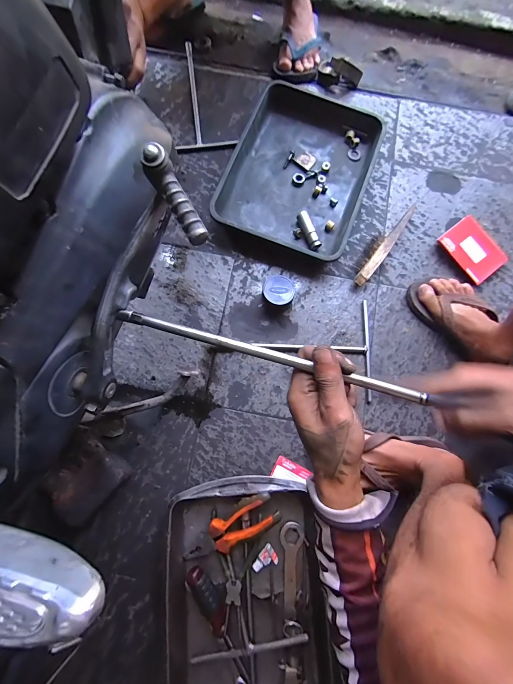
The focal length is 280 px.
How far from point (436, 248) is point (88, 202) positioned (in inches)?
24.93

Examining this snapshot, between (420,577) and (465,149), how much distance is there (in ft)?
2.71

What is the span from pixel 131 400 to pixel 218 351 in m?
0.18

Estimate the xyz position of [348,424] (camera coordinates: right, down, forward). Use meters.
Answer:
(0.073, 0.066, 0.226)

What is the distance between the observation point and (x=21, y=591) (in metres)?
0.12

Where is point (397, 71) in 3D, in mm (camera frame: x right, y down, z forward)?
(376, -718, 753)

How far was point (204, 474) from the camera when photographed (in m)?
0.50

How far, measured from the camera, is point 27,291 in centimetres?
19.2

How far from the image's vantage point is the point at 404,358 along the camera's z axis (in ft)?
1.81

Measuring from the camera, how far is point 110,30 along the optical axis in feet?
0.83

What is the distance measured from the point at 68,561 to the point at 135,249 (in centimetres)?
19.0

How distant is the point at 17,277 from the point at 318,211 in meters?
0.56

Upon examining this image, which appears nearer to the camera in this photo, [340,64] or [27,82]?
[27,82]

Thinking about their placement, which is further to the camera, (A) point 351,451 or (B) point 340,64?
(B) point 340,64

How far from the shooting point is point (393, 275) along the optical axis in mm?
581

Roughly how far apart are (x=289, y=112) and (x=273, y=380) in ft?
1.94

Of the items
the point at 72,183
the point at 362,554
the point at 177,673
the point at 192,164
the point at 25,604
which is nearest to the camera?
the point at 25,604

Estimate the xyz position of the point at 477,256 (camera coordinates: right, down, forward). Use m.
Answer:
(0.444, -0.171, 0.569)

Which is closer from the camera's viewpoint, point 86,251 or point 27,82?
point 27,82

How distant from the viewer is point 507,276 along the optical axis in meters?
0.58

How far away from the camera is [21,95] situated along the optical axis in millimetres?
128

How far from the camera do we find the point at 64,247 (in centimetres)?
20.3

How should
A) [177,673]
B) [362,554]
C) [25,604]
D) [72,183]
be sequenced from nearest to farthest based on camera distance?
1. [25,604]
2. [72,183]
3. [362,554]
4. [177,673]
